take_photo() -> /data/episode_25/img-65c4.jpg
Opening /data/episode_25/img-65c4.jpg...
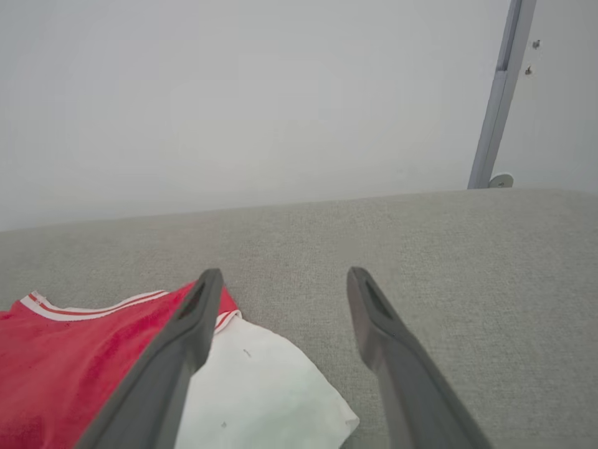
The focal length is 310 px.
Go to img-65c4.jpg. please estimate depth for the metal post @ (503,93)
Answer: About 543 mm.
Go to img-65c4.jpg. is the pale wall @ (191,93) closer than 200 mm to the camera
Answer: No.
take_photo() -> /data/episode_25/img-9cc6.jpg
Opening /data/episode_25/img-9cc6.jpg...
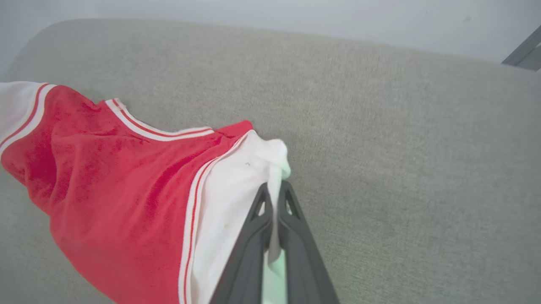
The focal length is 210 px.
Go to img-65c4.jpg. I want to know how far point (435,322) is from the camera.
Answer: About 241 mm.
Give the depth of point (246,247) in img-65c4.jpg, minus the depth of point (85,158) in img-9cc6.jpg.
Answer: 119 mm.
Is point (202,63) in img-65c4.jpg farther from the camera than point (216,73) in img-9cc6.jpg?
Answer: Yes.
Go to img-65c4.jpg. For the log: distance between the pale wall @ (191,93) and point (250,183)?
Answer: About 176 mm.
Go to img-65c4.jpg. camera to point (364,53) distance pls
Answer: About 470 mm.
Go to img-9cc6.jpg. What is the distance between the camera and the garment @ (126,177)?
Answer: About 223 mm.
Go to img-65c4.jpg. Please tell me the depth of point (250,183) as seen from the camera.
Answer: About 582 mm.
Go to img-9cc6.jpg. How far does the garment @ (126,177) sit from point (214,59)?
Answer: About 199 mm.
